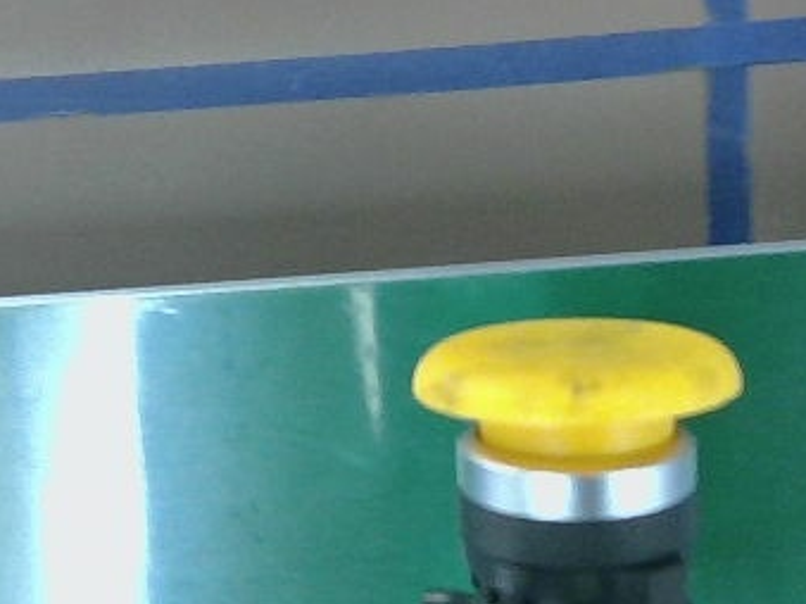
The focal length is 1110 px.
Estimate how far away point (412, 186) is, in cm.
26.2
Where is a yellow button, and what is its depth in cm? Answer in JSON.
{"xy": [595, 391], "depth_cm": 13.7}
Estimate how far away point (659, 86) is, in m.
0.26
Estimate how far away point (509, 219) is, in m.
0.26
